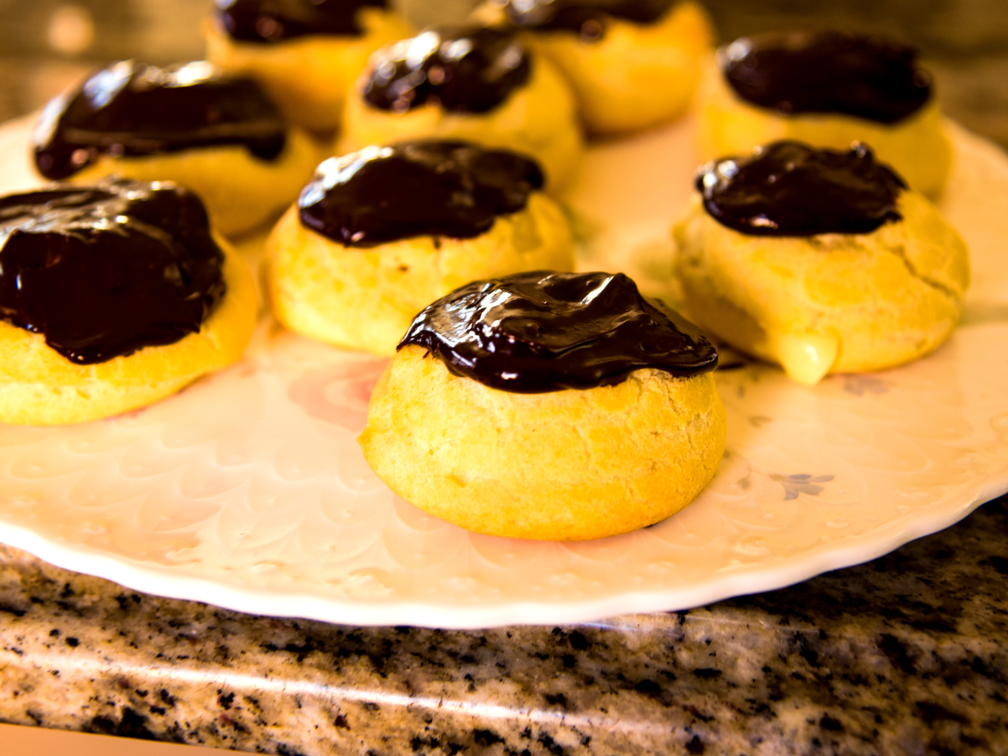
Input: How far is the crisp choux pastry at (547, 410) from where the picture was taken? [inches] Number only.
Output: 10.1
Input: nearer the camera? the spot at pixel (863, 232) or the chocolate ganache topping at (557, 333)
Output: chocolate ganache topping at (557, 333)
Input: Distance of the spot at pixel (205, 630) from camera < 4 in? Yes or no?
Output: no
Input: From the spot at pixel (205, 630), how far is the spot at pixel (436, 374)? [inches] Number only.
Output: 2.5
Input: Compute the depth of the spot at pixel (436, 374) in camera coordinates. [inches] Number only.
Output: 10.5
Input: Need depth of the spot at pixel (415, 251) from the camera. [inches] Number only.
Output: 12.3
